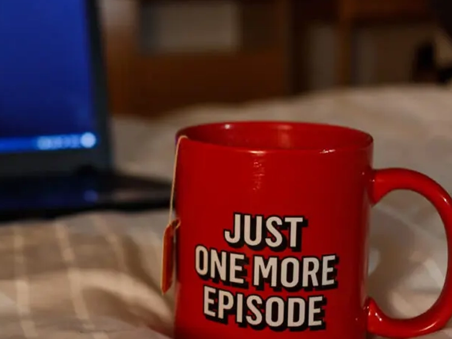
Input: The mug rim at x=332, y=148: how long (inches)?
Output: 3.2 in.
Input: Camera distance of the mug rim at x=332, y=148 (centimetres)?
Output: 47.1 cm.
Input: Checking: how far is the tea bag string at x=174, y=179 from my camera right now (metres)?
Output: 0.497 m.
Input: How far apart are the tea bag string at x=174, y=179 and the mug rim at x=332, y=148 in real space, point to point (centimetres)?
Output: 6.7 cm.
